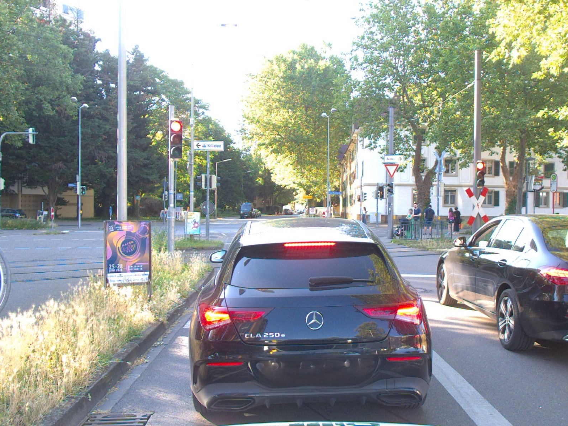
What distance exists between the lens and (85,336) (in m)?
5.16

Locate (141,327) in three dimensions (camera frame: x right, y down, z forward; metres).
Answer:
(-1.65, 1.26, 6.69)

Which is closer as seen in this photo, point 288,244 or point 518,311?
point 288,244

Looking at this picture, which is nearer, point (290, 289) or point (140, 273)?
point (290, 289)

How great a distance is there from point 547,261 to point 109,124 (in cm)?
5510

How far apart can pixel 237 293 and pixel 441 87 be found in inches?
1401

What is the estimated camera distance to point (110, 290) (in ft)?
27.2

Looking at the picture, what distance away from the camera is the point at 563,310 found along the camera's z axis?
528 centimetres

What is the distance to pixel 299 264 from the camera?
393cm

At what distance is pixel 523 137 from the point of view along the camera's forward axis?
36.4 m

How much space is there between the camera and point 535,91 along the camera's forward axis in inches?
1504

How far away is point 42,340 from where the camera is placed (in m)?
5.50

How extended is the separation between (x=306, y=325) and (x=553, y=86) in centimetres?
3516

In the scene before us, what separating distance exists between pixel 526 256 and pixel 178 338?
4.18 meters

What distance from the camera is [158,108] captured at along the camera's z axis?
2477 inches

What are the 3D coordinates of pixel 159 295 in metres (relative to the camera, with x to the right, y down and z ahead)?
(-1.96, 1.24, 9.14)

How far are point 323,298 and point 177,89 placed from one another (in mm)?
65441

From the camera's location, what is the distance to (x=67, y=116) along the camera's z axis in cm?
5404

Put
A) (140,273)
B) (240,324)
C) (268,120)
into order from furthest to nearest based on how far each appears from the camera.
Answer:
(268,120)
(140,273)
(240,324)

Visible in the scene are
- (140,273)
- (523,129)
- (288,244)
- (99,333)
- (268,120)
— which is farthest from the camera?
(268,120)

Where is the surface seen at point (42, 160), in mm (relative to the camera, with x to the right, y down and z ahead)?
(-22247, -4624, 53574)

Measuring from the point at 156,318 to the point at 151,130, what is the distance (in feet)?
183

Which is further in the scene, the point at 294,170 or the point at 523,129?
the point at 294,170
